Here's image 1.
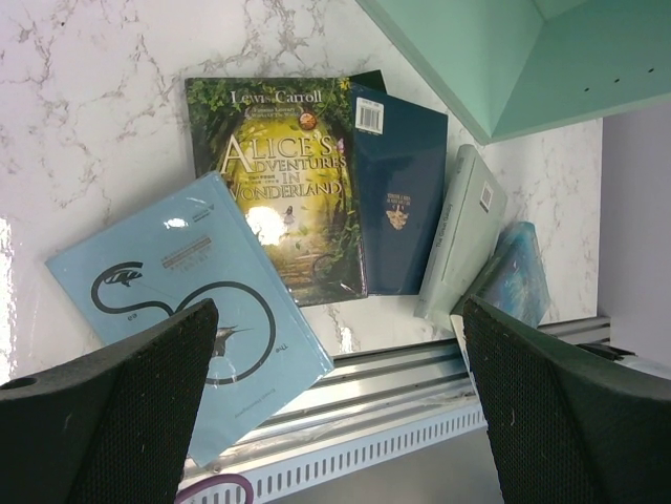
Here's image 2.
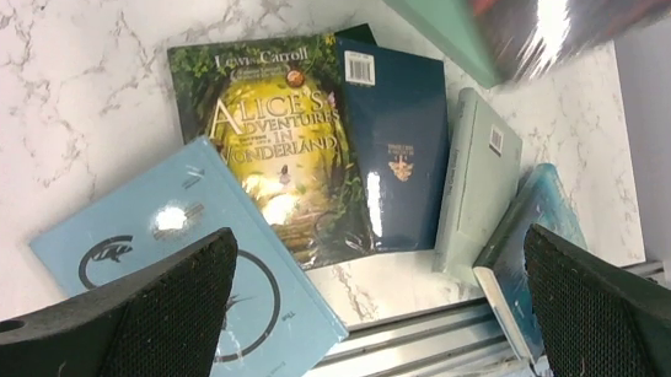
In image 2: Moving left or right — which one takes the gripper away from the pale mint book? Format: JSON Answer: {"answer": "left"}
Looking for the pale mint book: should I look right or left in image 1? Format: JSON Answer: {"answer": "left"}
